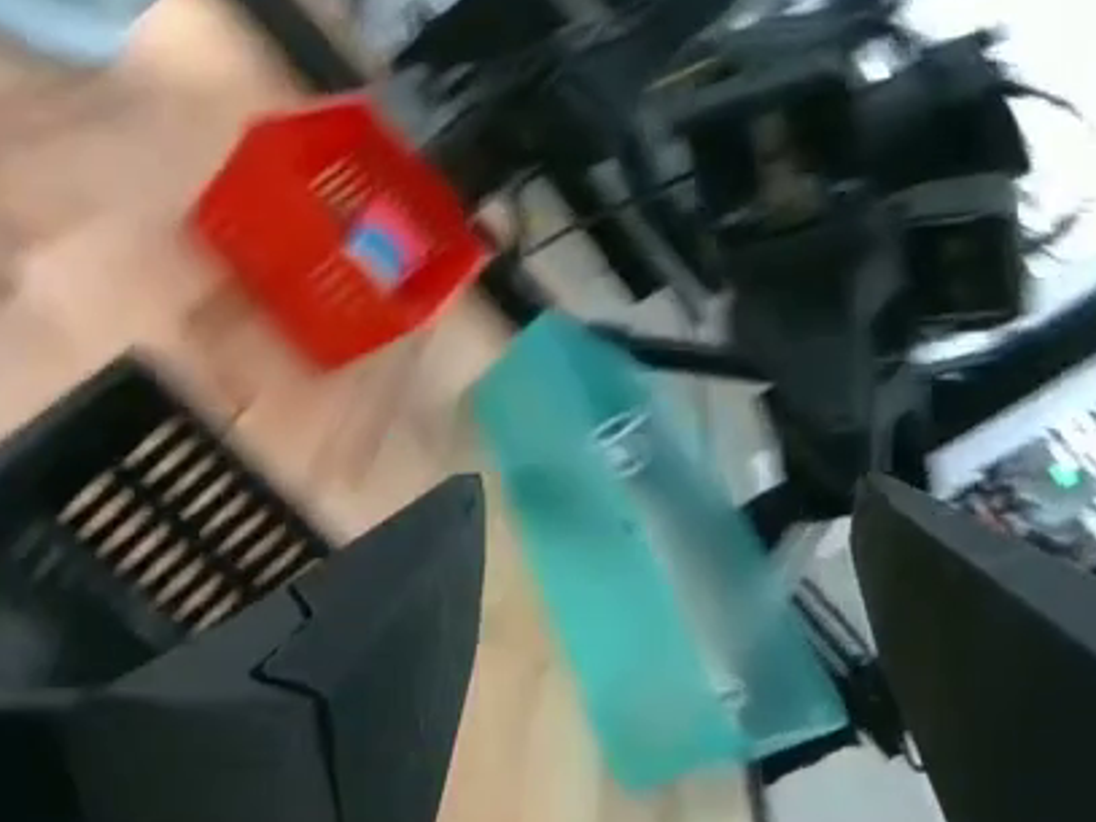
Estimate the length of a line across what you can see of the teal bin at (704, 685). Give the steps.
Real size ≈ 23.7 cm
Opposite edges: (546, 320), (735, 761)
Size in the image = √((735 - 546)² + (761 - 320)²) = 480 px
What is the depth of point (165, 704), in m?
0.04
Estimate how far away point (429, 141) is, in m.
0.61
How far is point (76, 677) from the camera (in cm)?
21.5
